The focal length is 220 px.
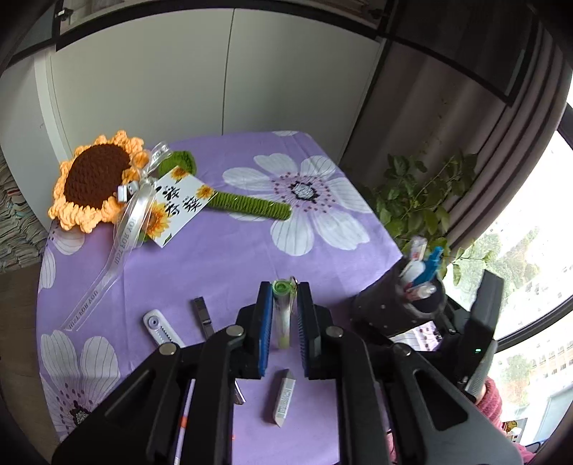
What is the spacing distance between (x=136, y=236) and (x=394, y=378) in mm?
283

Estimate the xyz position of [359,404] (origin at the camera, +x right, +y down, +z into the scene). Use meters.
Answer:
(0.019, 0.046, 0.044)

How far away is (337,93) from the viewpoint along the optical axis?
66.8 centimetres

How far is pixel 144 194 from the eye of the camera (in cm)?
23.4

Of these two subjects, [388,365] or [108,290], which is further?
[108,290]

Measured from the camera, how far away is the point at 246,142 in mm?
435

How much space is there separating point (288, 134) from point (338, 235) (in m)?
0.30

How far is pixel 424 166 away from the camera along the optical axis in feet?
1.76

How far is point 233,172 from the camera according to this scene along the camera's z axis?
36.9cm

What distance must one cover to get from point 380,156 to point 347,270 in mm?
704

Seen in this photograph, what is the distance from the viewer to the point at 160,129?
1.717ft

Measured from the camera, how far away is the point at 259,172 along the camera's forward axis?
1.248 ft

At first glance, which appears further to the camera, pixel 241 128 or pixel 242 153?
pixel 241 128

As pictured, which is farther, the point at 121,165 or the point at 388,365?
the point at 121,165

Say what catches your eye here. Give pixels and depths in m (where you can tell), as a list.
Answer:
- holder [398, 308]: 0.170 m
- plant [419, 200]
- white correction tape [123, 193]: 0.238 m
- green-capped pen [282, 315]
- crochet sunflower [97, 179]
- purple flowered tablecloth [222, 258]: 0.269 m

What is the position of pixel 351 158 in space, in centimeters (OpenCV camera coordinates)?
(30.0, -35.5, 97.1)

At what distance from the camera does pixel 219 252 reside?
0.27 metres

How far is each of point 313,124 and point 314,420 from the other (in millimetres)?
847
